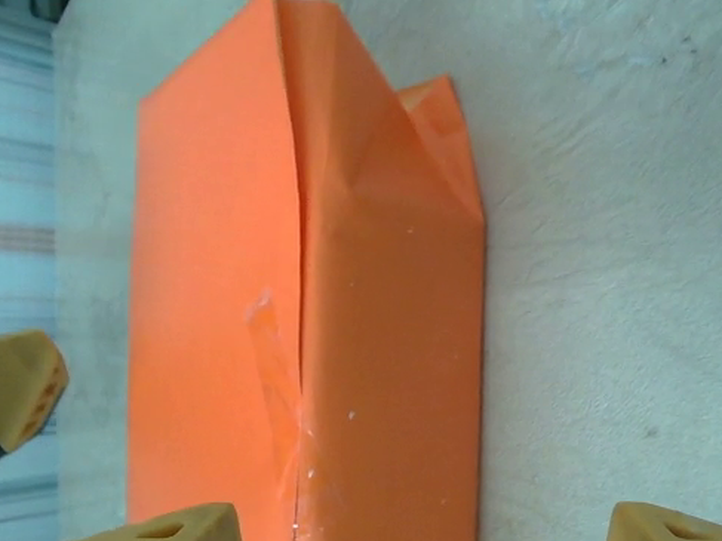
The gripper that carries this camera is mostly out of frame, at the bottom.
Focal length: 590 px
Fingertips to the orange paper located at x=307, y=285, what's the distance? [inches] Use a full sentence. Answer: The gap from the gripper tips to the orange paper located at x=307, y=285 is around 3.0 inches.
